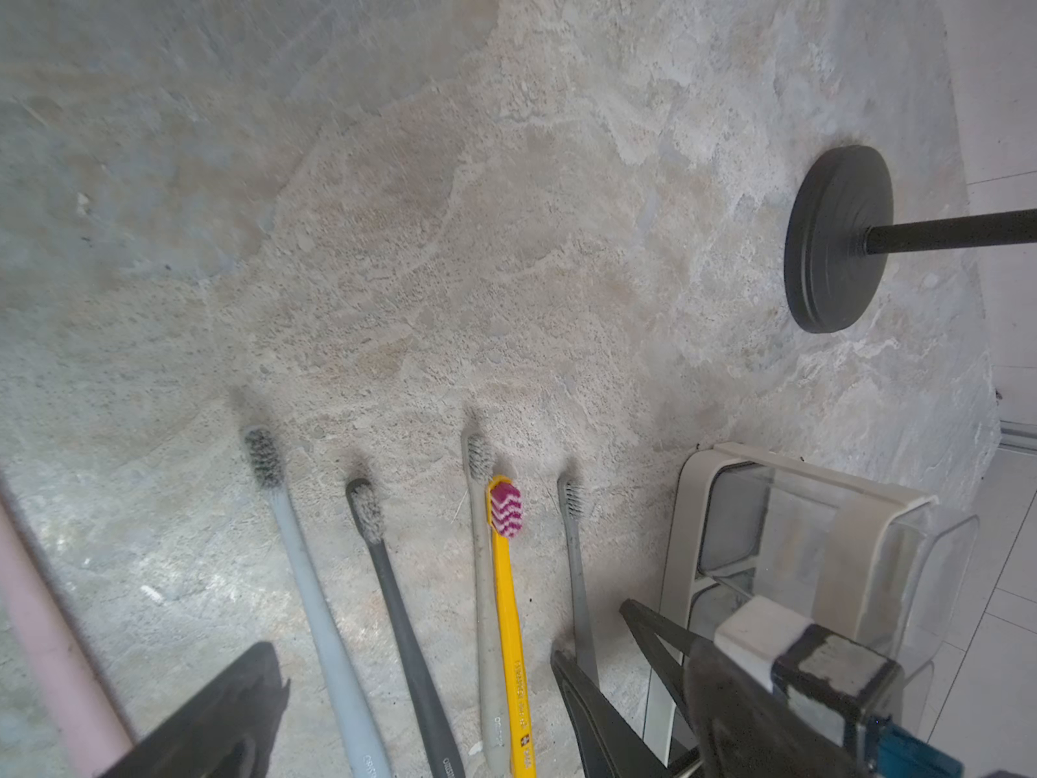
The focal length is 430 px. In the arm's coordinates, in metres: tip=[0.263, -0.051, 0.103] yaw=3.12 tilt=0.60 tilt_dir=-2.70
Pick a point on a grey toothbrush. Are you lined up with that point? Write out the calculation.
Grey toothbrush: at (363, 500)
Going straight down, the gripper lands at: (378, 516)
Error right in the image ≈ -0.005 m
Error up in the image ≈ 0.007 m
Image right, in the arm's axes = (cos(yaw), sin(yaw)) = (cos(3.12), sin(3.12)) = (-1.000, 0.022)
Image up, in the arm's axes = (-sin(yaw), cos(yaw)) = (-0.022, -1.000)
Move = error right × image right + error up × image up = -0.005 × (-1.000, 0.022) + 0.007 × (-0.022, -1.000) = (0.005, -0.007) m
New position = tip + move = (0.263, -0.051) + (0.005, -0.007) = (0.268, -0.058) m
Distance to move = √(0.005² + (-0.007)²) = 0.009 m
Lined up (within 0.02 m)? 0.009 < 0.02, so yes
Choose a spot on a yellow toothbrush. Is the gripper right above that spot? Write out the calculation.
Yellow toothbrush: at (501, 493)
Going straight down, the gripper lands at: (378, 516)
Error right in the image ≈ 0.053 m
Error up in the image ≈ -0.003 m
Image right, in the arm's axes = (cos(yaw), sin(yaw)) = (cos(3.12), sin(3.12)) = (-1.000, 0.022)
Image up, in the arm's axes = (-sin(yaw), cos(yaw)) = (-0.022, -1.000)
Move = error right × image right + error up × image up = 0.053 × (-1.000, 0.022) + (-0.003) × (-0.022, -1.000) = (-0.053, 0.004) m
New position = tip + move = (0.263, -0.051) + (-0.053, 0.004) = (0.210, -0.047) m
Distance to move = √((-0.053)² + 0.004²) = 0.053 m
Lined up (within 0.02 m)? 0.053 ≥ 0.02, so no
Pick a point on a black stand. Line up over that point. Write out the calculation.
Black stand: at (842, 238)
Going straight down, the gripper lands at: (378, 516)
Error right in the image ≈ 0.305 m
Error up in the image ≈ 0.110 m
Image right, in the arm's axes = (cos(yaw), sin(yaw)) = (cos(3.12), sin(3.12)) = (-1.000, 0.022)
Image up, in the arm's axes = (-sin(yaw), cos(yaw)) = (-0.022, -1.000)
Move = error right × image right + error up × image up = 0.305 × (-1.000, 0.022) + 0.110 × (-0.022, -1.000) = (-0.307, -0.103) m
New position = tip + move = (0.263, -0.051) + (-0.307, -0.103) = (-0.044, -0.154) m
Distance to move = √((-0.307)² + (-0.103)²) = 0.324 m
Lined up to begin with (within 0.02 m)? 0.324 ≥ 0.02, so no
